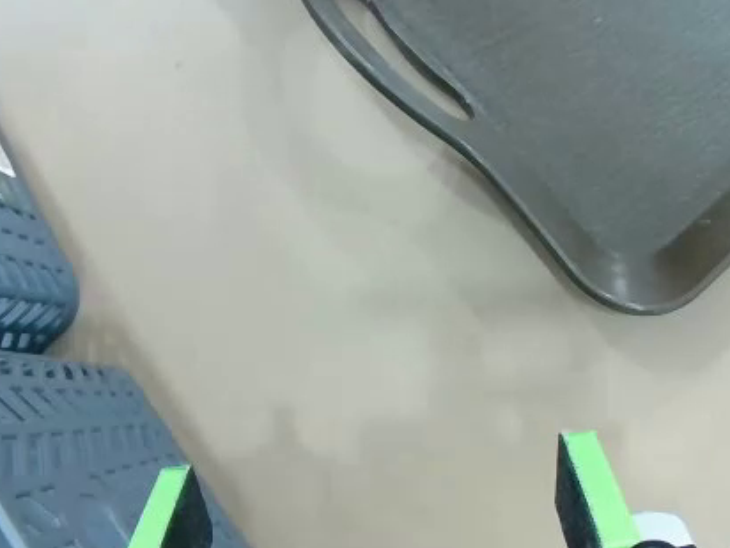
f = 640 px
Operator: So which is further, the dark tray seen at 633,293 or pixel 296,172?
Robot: Pixel 296,172
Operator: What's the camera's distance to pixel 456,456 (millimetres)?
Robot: About 239 millimetres
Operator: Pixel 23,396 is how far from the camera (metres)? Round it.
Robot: About 0.17 metres
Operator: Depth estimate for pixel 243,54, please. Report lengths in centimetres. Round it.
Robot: About 27 centimetres
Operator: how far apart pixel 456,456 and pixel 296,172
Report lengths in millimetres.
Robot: About 130 millimetres
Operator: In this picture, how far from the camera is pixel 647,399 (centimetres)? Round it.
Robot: About 23 centimetres
